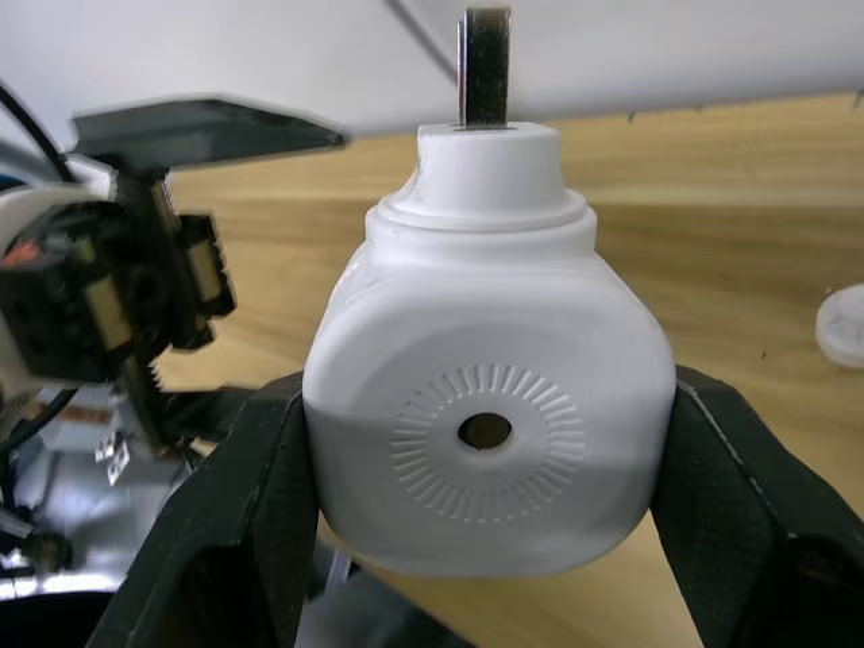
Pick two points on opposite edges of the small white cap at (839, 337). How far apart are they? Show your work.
Physical size ≈ 3.1 cm
Opposite edges: (839, 289), (839, 365)
Size in pixels = 365 - 289 = 76 px
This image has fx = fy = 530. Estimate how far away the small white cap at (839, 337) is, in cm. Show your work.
Depth = focal length * physical size / size in pixels = 530 * 3.1 / 76 = 21.6 cm
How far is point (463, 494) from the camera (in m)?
0.085
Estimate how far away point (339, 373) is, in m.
0.076
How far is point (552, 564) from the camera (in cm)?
8.8
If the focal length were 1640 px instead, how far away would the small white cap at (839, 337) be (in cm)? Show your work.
Depth = focal length * physical size / size in pixels = 1640 * 3.1 / 76 = 66.9 cm
